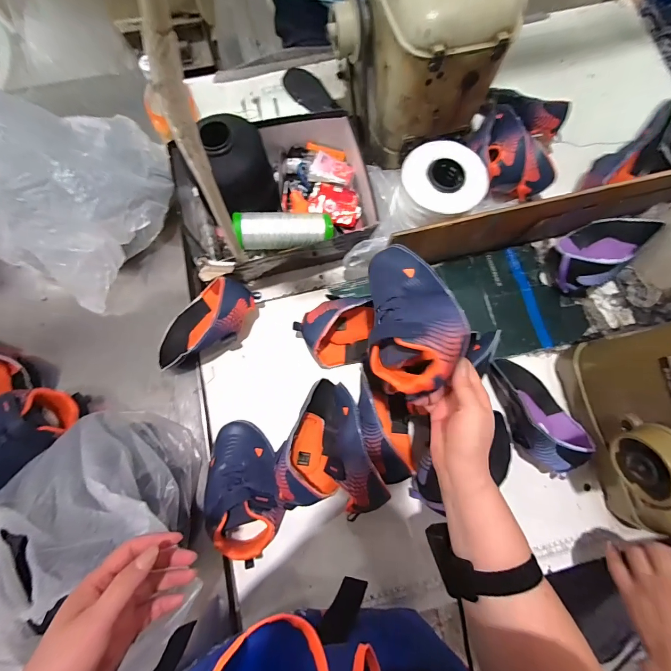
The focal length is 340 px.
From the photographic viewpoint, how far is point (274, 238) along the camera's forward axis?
584 millimetres

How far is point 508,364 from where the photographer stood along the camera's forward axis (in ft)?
1.957

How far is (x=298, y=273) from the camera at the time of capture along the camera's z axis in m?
0.669

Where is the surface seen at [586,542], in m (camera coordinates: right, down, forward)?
(0.398, 0.329, 0.543)

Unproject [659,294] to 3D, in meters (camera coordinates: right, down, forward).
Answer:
(0.590, -0.074, 0.625)

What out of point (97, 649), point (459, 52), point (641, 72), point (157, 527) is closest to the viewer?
point (97, 649)

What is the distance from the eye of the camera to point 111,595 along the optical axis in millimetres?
283

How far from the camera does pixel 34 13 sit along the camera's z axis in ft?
3.544

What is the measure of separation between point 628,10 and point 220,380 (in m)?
1.220

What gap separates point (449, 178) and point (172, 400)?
1.928 ft

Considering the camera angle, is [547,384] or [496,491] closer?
[496,491]

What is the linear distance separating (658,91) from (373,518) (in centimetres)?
109.9

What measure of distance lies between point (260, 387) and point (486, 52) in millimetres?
627

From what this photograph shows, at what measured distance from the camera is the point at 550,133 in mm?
697

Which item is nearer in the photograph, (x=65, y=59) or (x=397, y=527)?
(x=397, y=527)

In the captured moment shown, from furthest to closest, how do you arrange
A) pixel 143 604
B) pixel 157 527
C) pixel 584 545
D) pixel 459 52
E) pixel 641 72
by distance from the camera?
pixel 641 72 > pixel 584 545 > pixel 459 52 > pixel 157 527 > pixel 143 604

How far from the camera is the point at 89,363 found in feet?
1.999

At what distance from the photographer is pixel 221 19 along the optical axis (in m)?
1.354

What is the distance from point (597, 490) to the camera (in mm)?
560

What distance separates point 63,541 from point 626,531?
0.802 m

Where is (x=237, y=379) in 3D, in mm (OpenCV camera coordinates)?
(-169, 76, 593)

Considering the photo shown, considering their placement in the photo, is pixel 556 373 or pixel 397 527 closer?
pixel 397 527

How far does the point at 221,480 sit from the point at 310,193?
1.700 feet
